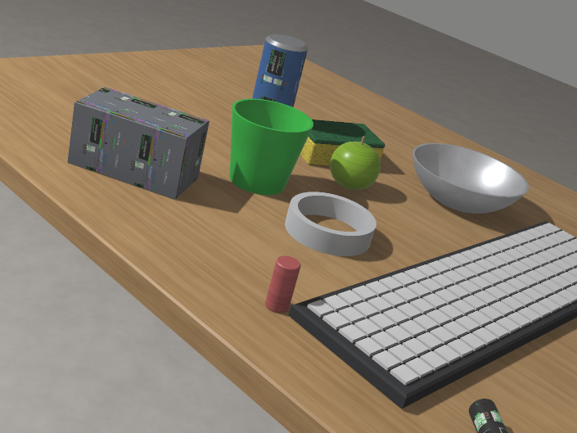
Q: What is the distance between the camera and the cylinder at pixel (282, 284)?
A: approx. 66.5 cm
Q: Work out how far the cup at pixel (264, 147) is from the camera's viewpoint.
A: approx. 84.0 cm
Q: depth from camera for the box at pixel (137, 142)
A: approx. 80.3 cm
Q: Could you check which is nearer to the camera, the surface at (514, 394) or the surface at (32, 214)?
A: the surface at (514, 394)
